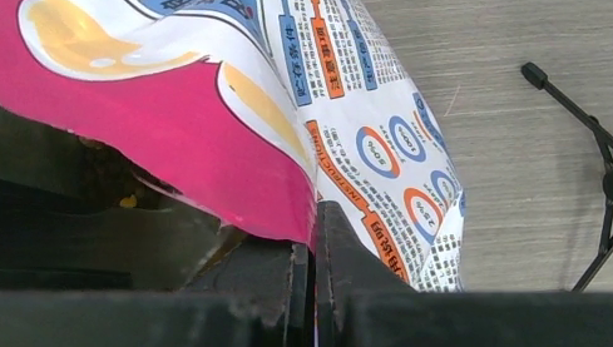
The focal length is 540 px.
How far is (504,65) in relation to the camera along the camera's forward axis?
1.389 feet

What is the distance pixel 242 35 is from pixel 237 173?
0.142ft

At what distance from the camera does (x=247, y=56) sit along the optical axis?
133 millimetres

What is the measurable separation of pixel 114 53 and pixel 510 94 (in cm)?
36.3

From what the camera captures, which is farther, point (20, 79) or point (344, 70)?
point (344, 70)

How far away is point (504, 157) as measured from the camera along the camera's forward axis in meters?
0.42

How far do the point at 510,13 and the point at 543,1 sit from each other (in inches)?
1.12

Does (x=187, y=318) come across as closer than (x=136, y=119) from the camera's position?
Yes

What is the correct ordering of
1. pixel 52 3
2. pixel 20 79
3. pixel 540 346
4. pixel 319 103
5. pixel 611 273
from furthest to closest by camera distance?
pixel 611 273
pixel 319 103
pixel 52 3
pixel 20 79
pixel 540 346

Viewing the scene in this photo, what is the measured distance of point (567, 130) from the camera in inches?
16.51

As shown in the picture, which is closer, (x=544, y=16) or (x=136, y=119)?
(x=136, y=119)

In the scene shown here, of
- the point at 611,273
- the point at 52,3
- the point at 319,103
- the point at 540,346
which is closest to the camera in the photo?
the point at 540,346

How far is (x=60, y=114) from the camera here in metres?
0.11

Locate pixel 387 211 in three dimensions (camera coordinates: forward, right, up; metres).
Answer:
(0.158, 0.024, -0.011)

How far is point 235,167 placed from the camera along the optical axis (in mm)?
112

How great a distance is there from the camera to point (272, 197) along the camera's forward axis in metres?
0.11

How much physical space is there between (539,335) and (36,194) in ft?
0.49

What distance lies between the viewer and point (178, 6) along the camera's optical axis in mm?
145

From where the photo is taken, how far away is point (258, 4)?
0.15 m

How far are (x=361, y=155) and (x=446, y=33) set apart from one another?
0.30 m

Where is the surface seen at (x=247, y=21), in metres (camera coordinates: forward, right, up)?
(0.143, -0.016, 0.040)

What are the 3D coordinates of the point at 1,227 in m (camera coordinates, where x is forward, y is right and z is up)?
(0.145, -0.080, -0.014)
